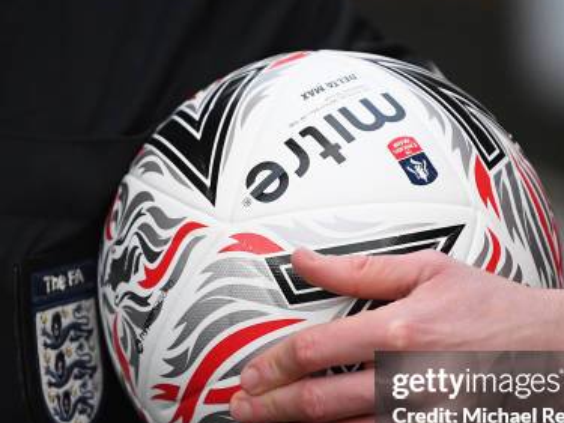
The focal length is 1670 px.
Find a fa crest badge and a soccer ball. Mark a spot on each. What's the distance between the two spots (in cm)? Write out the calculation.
Fa crest badge: at (68, 343), depth ≈ 83.2 cm
Soccer ball: at (288, 200), depth ≈ 76.3 cm
Gap in the image plane ≈ 12.9 cm
Depth gap = 83.2 - 76.3 = 6.9 cm
Straight-line distance = √(gap in the image plane² + depth gap²) = √(12.9² + 6.9²) = 14.6 cm
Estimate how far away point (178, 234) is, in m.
0.778
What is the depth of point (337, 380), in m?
0.735
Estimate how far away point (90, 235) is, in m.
0.842
